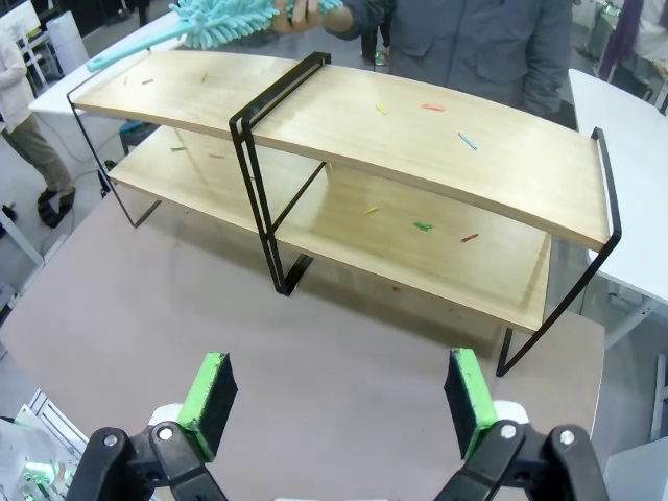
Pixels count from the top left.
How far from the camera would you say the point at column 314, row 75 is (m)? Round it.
0.48 meters.
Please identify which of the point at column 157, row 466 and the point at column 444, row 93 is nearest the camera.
The point at column 157, row 466.
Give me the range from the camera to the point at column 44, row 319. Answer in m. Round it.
0.65 meters.
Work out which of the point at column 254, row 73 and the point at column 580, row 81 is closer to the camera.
The point at column 254, row 73.
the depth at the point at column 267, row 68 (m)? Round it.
0.51 meters.
